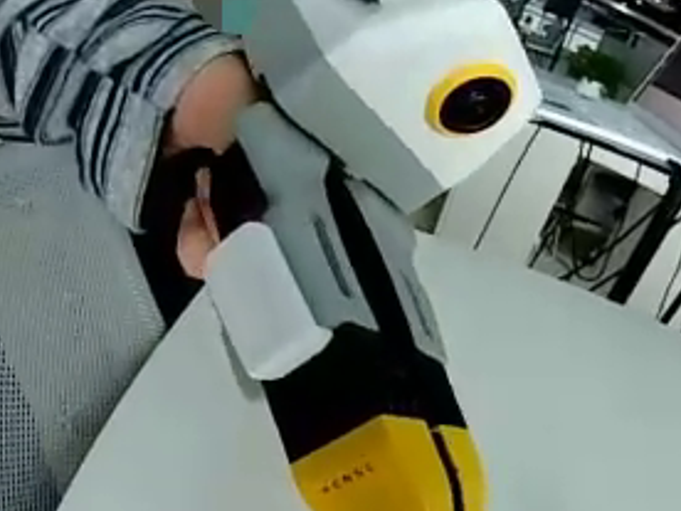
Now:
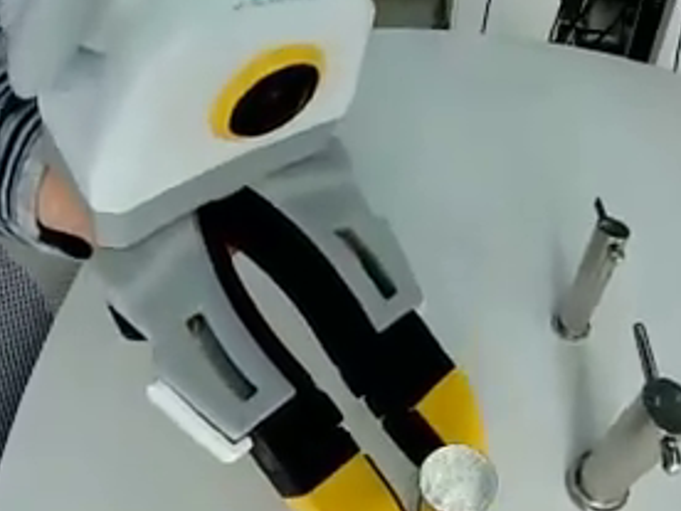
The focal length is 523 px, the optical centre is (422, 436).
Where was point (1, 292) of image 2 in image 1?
[7, 437]
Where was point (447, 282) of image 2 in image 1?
out of view
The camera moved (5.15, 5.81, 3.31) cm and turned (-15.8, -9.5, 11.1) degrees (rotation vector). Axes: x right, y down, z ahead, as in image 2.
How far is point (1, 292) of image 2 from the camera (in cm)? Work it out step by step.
Same point in image 1: (7, 437)
Lens distortion: too large to triangulate
Depth ≈ 21.8 cm
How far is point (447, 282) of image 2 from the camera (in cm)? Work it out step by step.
Same point in image 1: out of view, so can't triangulate
Depth ≈ 24.1 cm
